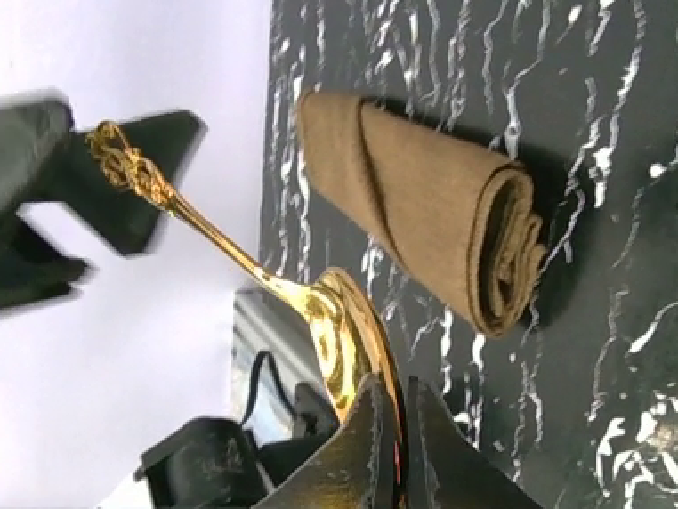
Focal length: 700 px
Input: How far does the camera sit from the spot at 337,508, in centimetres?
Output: The estimated depth of the spot at 337,508 from the camera is 7.8 centimetres.
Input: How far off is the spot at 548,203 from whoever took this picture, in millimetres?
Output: From the viewpoint of this photo, the spot at 548,203 is 342 millimetres away.
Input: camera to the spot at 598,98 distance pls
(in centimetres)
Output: The spot at 598,98 is at a depth of 31.1 centimetres.
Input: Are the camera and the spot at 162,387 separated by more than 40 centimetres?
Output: yes
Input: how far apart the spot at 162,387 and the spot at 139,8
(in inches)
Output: Measured in 3D, the distance from the spot at 162,387 to the spot at 139,8 is 15.9 inches.
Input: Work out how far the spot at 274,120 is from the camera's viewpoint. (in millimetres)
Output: Seen from the camera, the spot at 274,120 lies at a depth of 680 millimetres.
